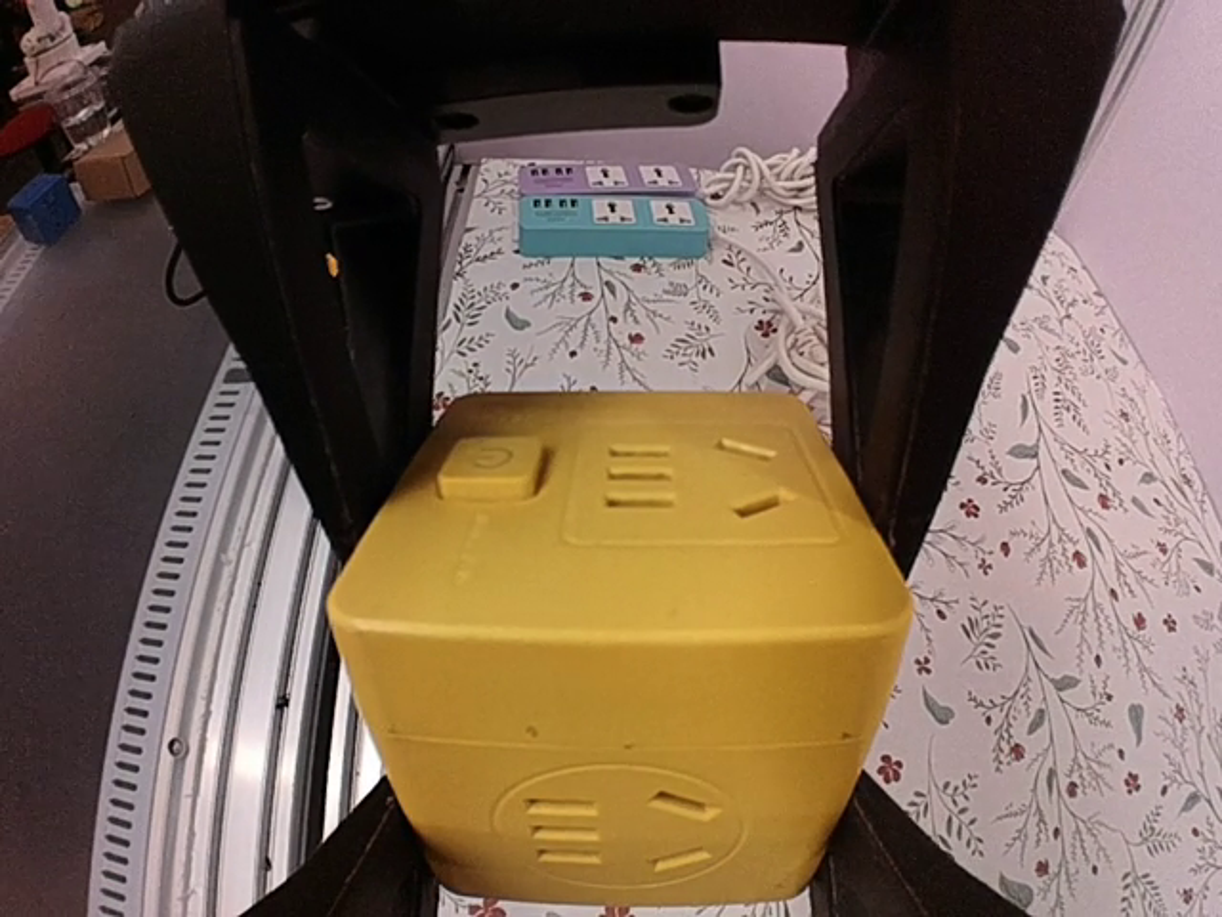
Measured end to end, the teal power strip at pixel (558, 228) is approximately 6 inches.
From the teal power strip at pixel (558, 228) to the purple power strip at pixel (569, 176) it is 3 inches.
